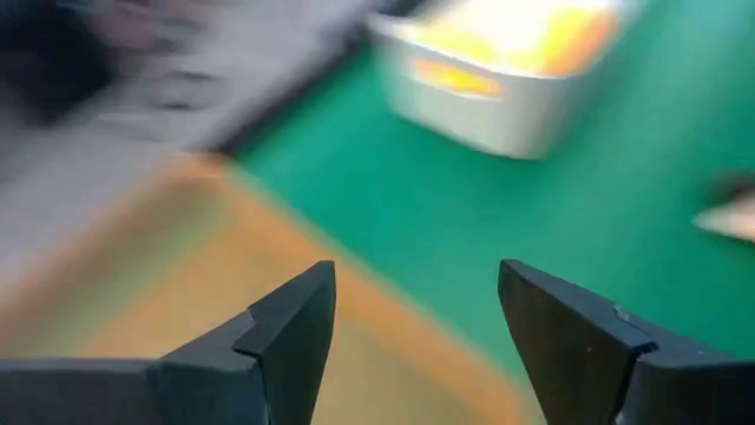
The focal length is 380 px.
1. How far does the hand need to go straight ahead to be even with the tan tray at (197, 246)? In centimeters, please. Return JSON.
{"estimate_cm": 15.4}
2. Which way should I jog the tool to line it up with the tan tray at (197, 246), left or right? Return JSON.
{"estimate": "left"}
